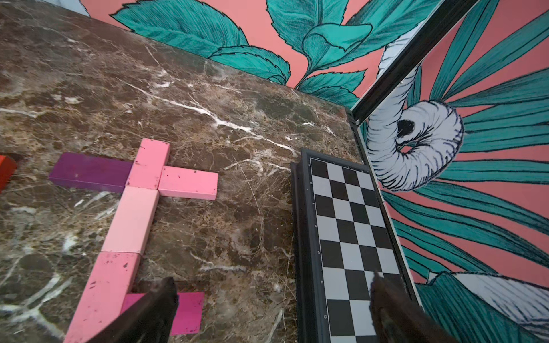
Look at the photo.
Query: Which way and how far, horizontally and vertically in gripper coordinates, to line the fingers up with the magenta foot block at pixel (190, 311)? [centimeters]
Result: Shift 7.0 centimeters to the left and 8.2 centimeters down.
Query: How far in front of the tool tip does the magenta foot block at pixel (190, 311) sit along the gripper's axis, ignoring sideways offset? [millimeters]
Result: 36 millimeters in the pointing direction.
